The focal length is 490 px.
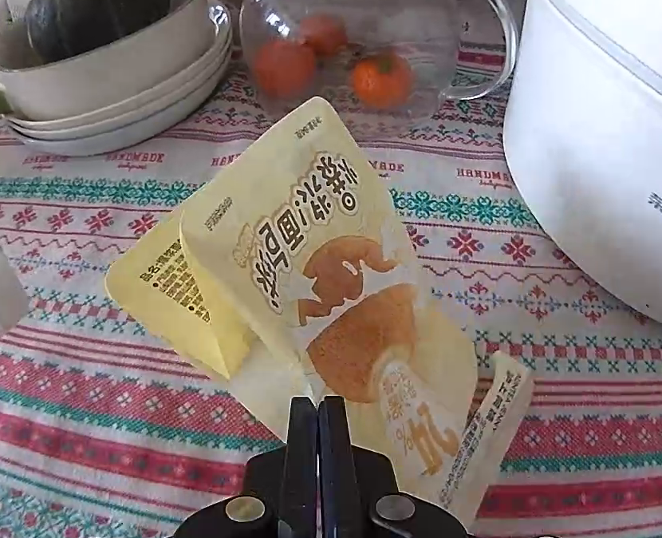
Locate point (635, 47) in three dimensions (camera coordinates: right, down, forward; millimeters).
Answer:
(105, -77, 134)

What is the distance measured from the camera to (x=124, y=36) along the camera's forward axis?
0.818 feet

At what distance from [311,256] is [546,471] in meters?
0.131

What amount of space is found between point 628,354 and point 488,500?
0.099m

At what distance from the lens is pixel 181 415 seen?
7.43 inches

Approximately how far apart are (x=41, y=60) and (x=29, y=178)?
0.253ft

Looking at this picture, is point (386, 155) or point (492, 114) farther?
point (492, 114)

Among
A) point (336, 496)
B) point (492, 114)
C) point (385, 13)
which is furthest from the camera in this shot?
point (492, 114)

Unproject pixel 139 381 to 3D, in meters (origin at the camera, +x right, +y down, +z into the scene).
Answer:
(-0.083, 0.048, 0.197)

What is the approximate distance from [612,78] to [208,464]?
0.213 meters

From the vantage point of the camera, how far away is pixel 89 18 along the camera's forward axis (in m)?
0.236

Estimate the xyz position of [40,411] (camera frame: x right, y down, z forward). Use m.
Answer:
(-0.130, 0.063, 0.185)

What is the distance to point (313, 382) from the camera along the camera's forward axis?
0.130m

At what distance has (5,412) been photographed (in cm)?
18.4

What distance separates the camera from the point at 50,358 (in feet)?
0.659

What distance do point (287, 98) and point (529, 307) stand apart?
19.0cm

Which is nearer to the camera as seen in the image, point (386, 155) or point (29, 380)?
point (29, 380)

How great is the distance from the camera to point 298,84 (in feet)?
0.945

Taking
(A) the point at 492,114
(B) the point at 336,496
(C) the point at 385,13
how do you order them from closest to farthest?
(B) the point at 336,496, (C) the point at 385,13, (A) the point at 492,114

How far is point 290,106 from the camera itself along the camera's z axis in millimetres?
297

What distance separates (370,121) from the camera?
28.9 cm

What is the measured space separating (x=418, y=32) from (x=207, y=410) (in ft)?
0.729

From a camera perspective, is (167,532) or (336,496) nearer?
(336,496)
